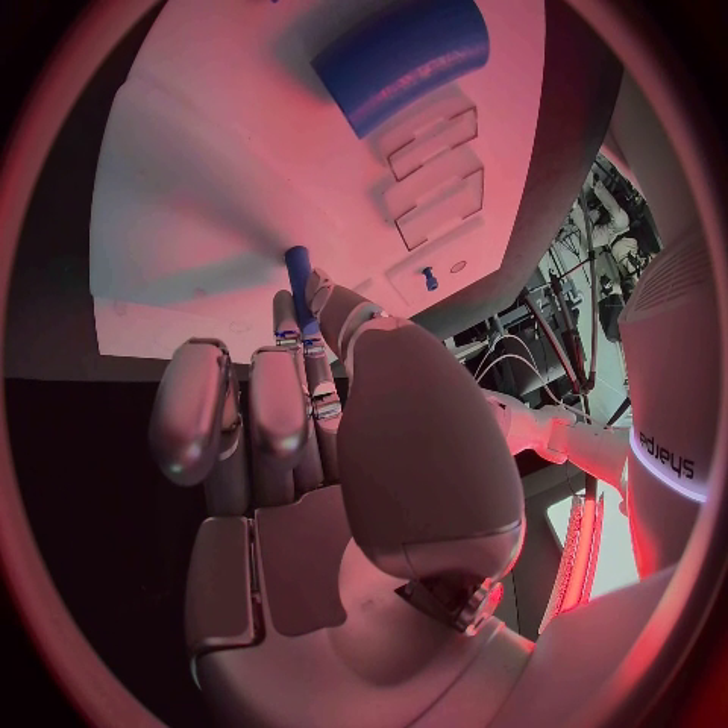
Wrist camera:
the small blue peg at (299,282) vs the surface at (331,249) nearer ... the small blue peg at (299,282)
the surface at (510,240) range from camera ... 21.6 cm
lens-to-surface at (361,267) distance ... 18.5 cm
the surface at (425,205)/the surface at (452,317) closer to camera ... the surface at (425,205)
